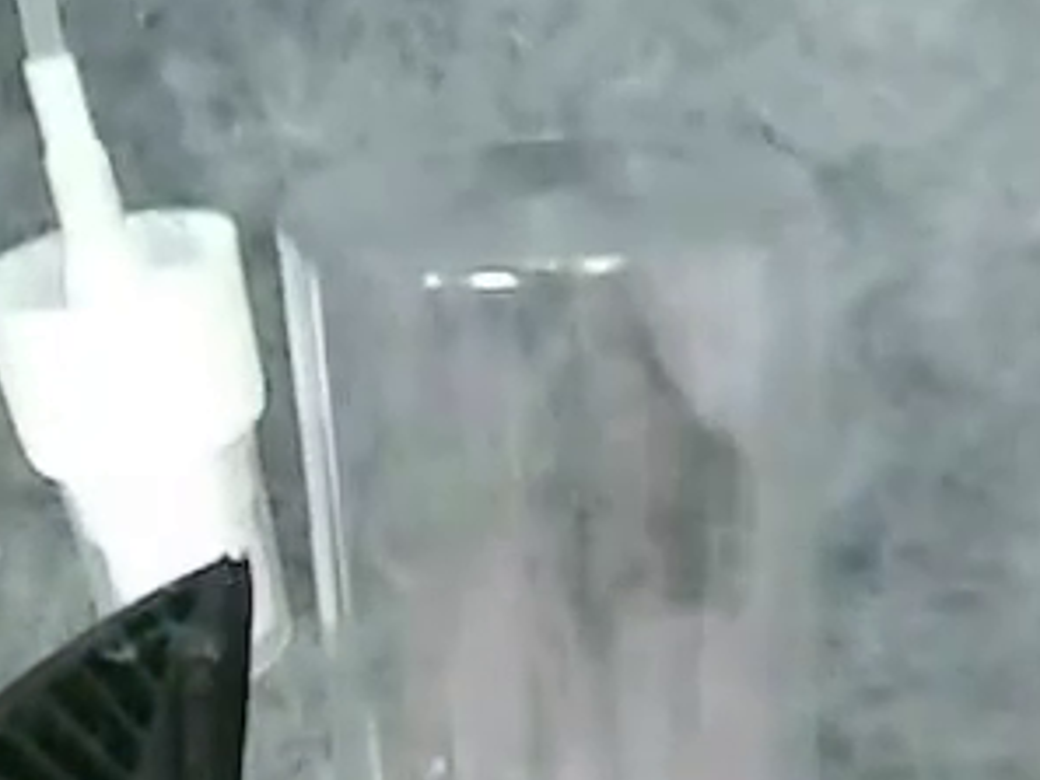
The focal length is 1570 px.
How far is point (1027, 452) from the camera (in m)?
0.157
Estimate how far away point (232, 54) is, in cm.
14.4
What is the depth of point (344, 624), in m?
0.164
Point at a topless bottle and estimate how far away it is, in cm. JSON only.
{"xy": [572, 575], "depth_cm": 16.2}
